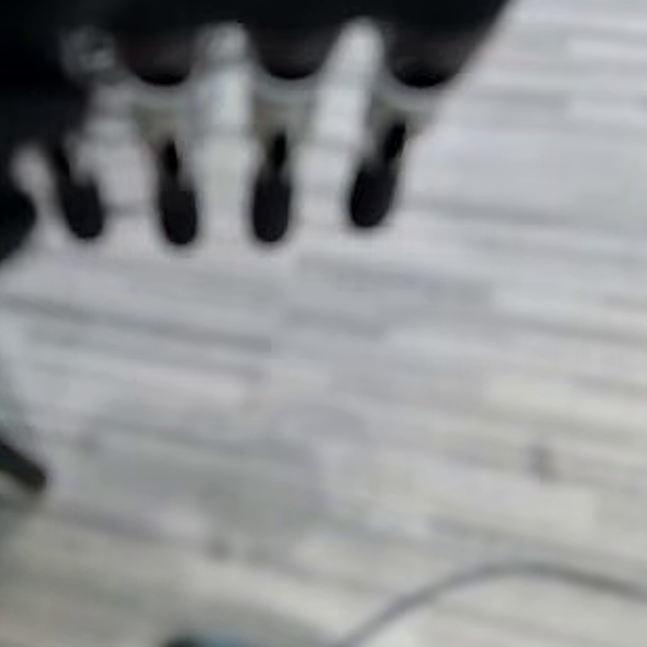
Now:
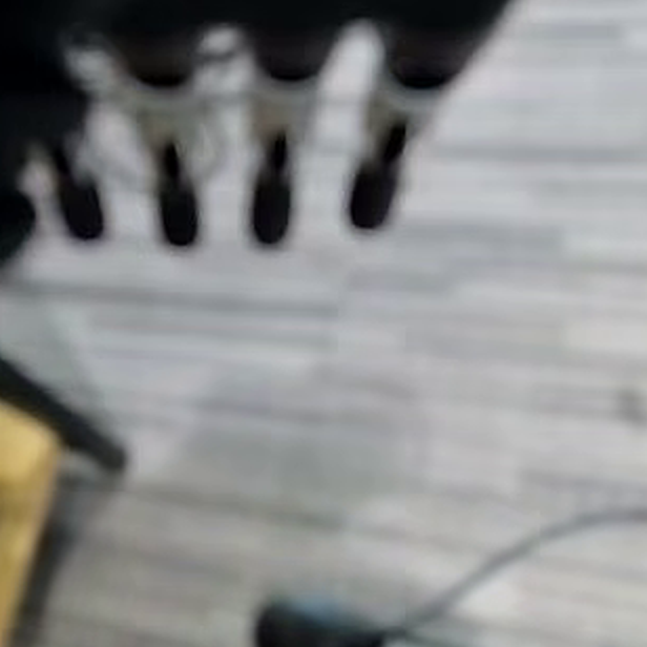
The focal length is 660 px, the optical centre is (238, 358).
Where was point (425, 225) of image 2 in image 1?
[365, 271]
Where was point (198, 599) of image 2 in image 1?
[104, 628]
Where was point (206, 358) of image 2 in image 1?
[138, 382]
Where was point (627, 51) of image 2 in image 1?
[566, 121]
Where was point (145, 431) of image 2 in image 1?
[69, 452]
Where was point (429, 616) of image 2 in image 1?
out of view
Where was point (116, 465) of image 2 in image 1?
[36, 485]
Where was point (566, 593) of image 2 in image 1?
[465, 643]
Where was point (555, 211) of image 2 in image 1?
[487, 267]
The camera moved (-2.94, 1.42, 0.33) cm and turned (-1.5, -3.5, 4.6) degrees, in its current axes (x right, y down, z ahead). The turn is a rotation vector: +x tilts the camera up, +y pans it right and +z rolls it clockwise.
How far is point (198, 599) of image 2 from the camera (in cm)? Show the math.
Match in image 1: (104, 628)
Lens distortion: small
Without the rotation = (104, 628) rotated by (1.5, 3.5, -4.6) degrees = (168, 614)
Parallax in x = 168 − 198 = -30 px
Pixels from centre = 168 − 238 = -70 px
Depth = (focal length × move right − pixels from centre × move ahead) ÷ parallax = (660 × (-2.94) − (-70) × 0.33) ÷ (-30) = (-1940.4 − (-23.1)) ÷ (-30) = -1917.3 ÷ (-30) = 63.9 cm
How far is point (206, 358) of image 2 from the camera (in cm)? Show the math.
Match in image 1: (138, 382)
Lens distortion: small
Without the rotation = (138, 382) rotated by (1.5, 3.5, -4.6) degrees = (180, 371)
Parallax in x = 180 − 206 = -26 px
Pixels from centre = 180 − 238 = -58 px
Depth = (focal length × move right − pixels from centre × move ahead) ÷ parallax = (660 × (-2.94) − (-58) × 0.33) ÷ (-26) = (-1940.4 − (-19.14)) ÷ (-26) = -1921.26 ÷ (-26) = 73.9 cm
